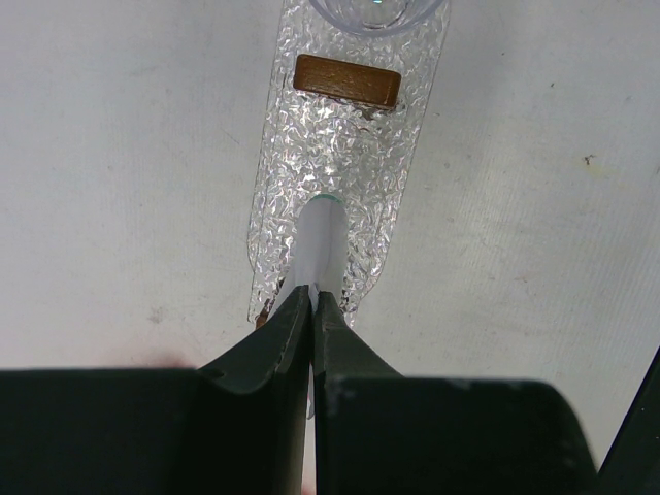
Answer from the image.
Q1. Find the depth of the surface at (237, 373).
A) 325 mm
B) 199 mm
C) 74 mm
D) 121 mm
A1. C

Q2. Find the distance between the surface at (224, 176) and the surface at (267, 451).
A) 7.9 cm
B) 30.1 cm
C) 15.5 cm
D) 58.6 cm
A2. B

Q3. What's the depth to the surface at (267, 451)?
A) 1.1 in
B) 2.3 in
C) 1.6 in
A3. B

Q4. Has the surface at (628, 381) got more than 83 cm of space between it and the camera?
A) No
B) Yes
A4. A

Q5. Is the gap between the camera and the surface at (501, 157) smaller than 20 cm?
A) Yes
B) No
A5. B

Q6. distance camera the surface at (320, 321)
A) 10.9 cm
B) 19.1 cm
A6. A

